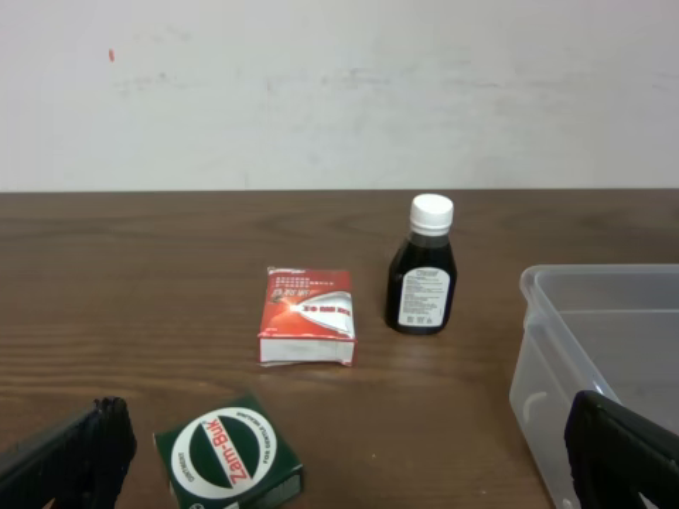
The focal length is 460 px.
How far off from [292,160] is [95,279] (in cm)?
27.4

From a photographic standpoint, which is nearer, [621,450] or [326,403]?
[621,450]

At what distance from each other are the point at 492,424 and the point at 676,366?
0.453ft

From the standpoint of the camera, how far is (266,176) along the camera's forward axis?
596mm

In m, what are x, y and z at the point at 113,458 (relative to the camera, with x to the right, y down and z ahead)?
(-0.043, 0.039, 0.087)

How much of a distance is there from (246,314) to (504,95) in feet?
1.372

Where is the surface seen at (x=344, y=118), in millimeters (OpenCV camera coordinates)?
(6, -168, 567)

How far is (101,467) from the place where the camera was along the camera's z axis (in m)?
0.083

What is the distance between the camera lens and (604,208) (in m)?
0.601

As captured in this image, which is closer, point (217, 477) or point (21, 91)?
point (217, 477)

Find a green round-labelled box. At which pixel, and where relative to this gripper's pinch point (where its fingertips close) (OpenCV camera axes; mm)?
(227, 455), offset (-59, 74, 148)

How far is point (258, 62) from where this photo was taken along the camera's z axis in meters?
0.526

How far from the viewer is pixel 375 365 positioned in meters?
0.341

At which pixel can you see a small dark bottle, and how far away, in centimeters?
(425, 269), 34.0 centimeters

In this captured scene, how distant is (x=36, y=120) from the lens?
0.537 metres

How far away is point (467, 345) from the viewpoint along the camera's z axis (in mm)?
363

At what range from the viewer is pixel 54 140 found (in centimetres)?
55.0

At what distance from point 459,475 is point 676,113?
1.950 ft

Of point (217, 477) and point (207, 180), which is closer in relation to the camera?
point (217, 477)
